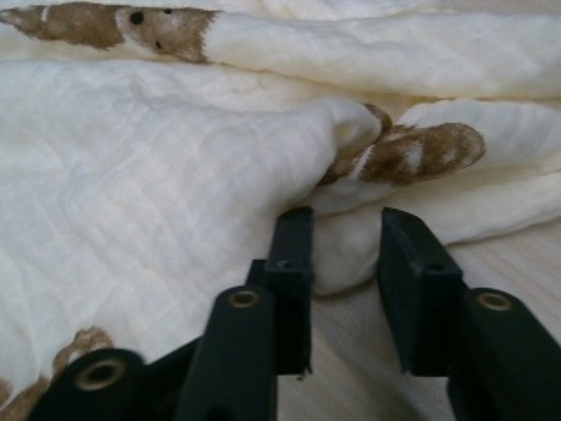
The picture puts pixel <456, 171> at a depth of 8.8 centimetres.
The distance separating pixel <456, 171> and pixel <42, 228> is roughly 10.8 centimetres.
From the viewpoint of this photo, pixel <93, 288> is 9.7 centimetres away.
